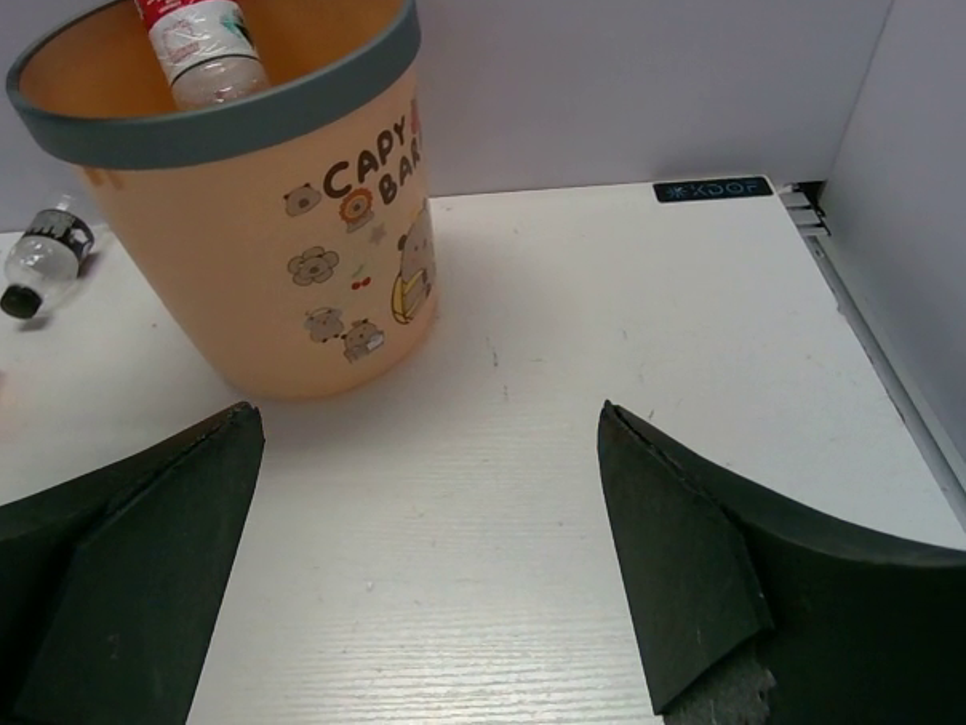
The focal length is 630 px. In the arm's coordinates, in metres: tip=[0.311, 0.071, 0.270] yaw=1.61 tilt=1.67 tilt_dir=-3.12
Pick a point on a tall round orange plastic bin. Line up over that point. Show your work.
Tall round orange plastic bin: at (271, 212)
Going straight down, the gripper lands at: (505, 718)
Gap right in the picture ≈ -0.106 m
Gap up in the picture ≈ 0.207 m
Picture right, in the arm's axes = (cos(yaw), sin(yaw)) = (cos(1.61), sin(1.61)) = (-0.039, 0.999)
Picture up, in the arm's axes = (-sin(yaw), cos(yaw)) = (-0.999, -0.039)
Move = gap right × picture right + gap up × picture up = -0.106 × (-0.039, 0.999) + 0.207 × (-0.999, -0.039) = (-0.203, -0.114) m
Target = tip + move = (0.311, 0.071) + (-0.203, -0.114) = (0.108, -0.043) m
Distance to move = √((-0.203)² + (-0.114)²) = 0.233 m
Lined up already (within 0.02 m)? 0.233 ≥ 0.02, so no
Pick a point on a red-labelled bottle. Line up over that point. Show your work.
Red-labelled bottle: at (186, 0)
Going straight down, the gripper lands at: (505, 718)
Gap right in the picture ≈ -0.162 m
Gap up in the picture ≈ 0.335 m
Picture right, in the arm's axes = (cos(yaw), sin(yaw)) = (cos(1.61), sin(1.61)) = (-0.039, 0.999)
Picture up, in the arm's axes = (-sin(yaw), cos(yaw)) = (-0.999, -0.039)
Move = gap right × picture right + gap up × picture up = -0.162 × (-0.039, 0.999) + 0.335 × (-0.999, -0.039) = (-0.328, -0.175) m
Target = tip + move = (0.311, 0.071) + (-0.328, -0.175) = (-0.017, -0.104) m
Distance to move = √((-0.328)² + (-0.175)²) = 0.372 m
Lined up already (within 0.02 m)? 0.372 ≥ 0.02, so no
